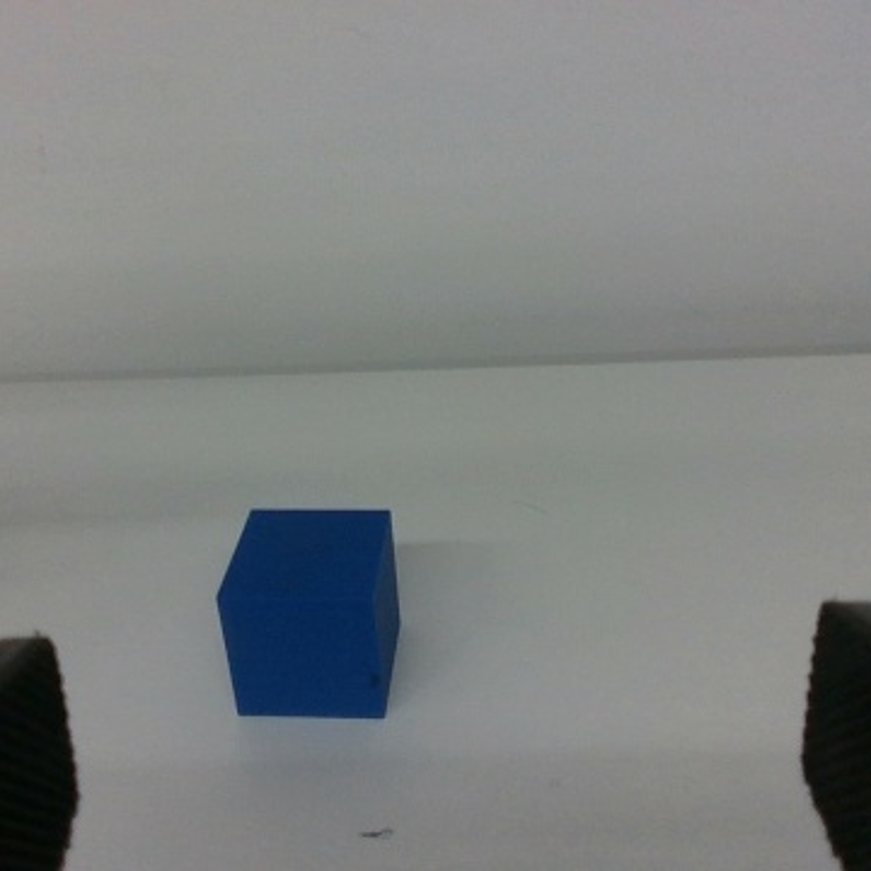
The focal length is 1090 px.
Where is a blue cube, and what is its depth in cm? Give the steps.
Pixel: (310, 613)
Edge pixels: (308, 511), (308, 717)
Size in pixels = 717 - 511 = 206 px
Physical size ≈ 6.8 cm
Distance from the camera = focal length · physical size / size in pixels = 1090 · 6.8 / 206 = 36.0 cm
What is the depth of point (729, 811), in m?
0.326
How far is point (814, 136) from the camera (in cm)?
58.9
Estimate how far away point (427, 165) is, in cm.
60.4
